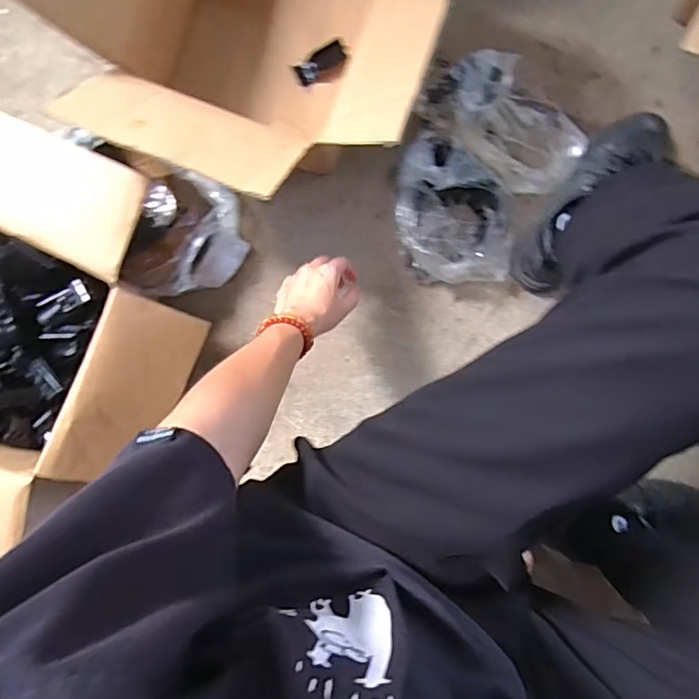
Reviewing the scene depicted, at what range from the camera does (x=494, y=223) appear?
0.728 m

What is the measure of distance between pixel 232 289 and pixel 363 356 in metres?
0.228

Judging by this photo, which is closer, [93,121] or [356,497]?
[356,497]

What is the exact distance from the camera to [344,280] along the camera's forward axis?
26.88 inches

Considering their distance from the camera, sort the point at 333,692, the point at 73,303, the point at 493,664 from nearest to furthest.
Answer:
the point at 333,692 → the point at 493,664 → the point at 73,303

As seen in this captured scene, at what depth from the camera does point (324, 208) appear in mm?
769

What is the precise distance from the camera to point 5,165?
659 millimetres

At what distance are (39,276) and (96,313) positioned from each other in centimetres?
8.8

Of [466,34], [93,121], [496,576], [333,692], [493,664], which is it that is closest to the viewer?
[333,692]

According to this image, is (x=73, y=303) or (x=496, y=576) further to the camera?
(x=73, y=303)

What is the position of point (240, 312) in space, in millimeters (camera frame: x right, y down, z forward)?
(-162, -55, 761)

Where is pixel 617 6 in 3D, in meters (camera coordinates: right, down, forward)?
(0.394, -0.506, 0.754)

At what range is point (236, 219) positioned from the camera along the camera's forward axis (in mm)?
761

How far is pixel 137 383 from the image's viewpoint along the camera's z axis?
27.16 inches

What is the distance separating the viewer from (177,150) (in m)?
0.557

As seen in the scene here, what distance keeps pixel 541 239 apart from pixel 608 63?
0.306m

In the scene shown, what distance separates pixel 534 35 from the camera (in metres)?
0.741

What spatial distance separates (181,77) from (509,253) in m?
0.542

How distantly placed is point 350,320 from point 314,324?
0.210m

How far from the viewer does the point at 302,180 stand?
30.25 inches

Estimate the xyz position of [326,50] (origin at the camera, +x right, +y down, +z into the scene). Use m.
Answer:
(-0.034, -0.438, 0.749)

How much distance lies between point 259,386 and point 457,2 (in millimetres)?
692

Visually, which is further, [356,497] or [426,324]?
[426,324]
